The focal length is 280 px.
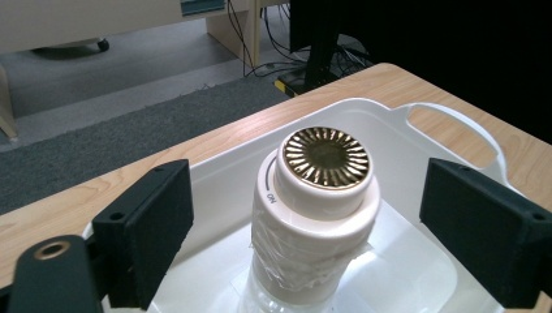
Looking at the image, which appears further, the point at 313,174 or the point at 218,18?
the point at 218,18

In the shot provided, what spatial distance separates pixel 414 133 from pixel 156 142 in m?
1.151

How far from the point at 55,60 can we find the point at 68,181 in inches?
38.35

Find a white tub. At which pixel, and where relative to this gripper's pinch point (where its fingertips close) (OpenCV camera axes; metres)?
(392, 144), offset (0.100, -0.019, 0.151)

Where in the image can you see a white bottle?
(315,222)

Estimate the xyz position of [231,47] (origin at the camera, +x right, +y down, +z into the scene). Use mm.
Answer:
(-286, -689, 1783)

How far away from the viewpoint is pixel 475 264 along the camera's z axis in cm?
7.9

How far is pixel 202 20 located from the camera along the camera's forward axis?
82.73 inches

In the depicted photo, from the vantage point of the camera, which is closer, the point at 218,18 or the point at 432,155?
the point at 432,155

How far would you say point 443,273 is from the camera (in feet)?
0.820

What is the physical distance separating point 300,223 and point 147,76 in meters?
1.692

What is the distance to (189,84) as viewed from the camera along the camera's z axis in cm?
152.5

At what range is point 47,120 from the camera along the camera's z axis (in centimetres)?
125.8

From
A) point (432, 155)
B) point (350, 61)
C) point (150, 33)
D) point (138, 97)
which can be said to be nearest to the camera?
point (432, 155)

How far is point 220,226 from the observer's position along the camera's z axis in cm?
25.2

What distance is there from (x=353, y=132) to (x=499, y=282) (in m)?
0.223

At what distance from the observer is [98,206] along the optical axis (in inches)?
10.85

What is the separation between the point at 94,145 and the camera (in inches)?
46.14

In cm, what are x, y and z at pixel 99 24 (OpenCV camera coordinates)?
(-71.2, -53.4, 112.9)
